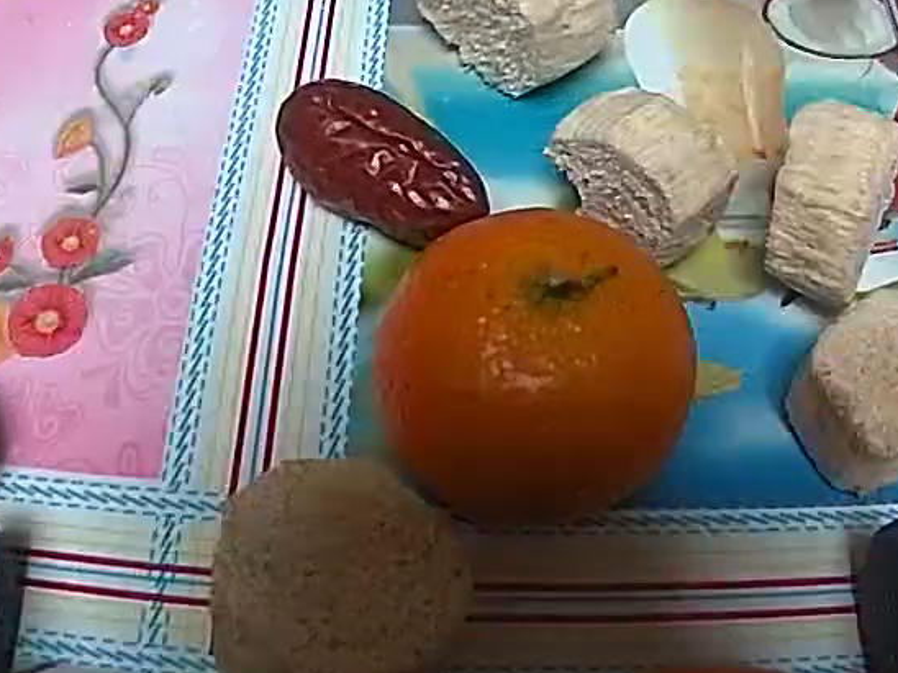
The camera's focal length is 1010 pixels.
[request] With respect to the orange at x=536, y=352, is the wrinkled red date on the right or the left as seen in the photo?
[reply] left
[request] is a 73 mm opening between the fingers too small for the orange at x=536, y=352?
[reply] no
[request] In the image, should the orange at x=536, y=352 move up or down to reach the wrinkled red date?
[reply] up
